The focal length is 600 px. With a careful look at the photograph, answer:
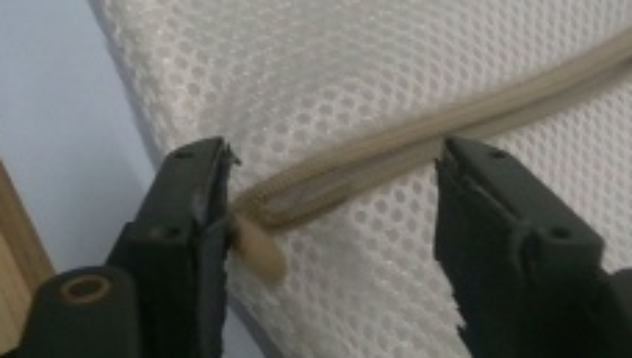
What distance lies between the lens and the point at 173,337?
2.90 inches

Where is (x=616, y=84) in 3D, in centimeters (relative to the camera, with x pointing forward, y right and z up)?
(17.6, 8.6, 2.7)

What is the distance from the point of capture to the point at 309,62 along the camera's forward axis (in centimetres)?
14.8

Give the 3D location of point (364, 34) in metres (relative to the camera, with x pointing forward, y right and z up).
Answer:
(0.154, 0.012, 0.037)

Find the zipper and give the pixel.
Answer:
(555, 90)

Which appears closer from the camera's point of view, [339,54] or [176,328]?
[176,328]

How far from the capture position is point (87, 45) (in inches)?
5.33

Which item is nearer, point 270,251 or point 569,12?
point 270,251

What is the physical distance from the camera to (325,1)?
15.3 centimetres

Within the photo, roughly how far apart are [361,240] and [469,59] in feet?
0.21

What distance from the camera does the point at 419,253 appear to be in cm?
12.9

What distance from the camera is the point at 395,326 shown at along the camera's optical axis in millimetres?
120

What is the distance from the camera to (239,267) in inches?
4.49

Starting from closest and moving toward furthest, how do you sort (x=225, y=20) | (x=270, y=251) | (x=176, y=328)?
(x=176, y=328)
(x=270, y=251)
(x=225, y=20)

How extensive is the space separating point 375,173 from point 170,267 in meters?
0.07

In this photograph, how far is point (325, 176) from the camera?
4.99 inches

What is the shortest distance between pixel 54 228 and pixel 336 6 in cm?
8.7
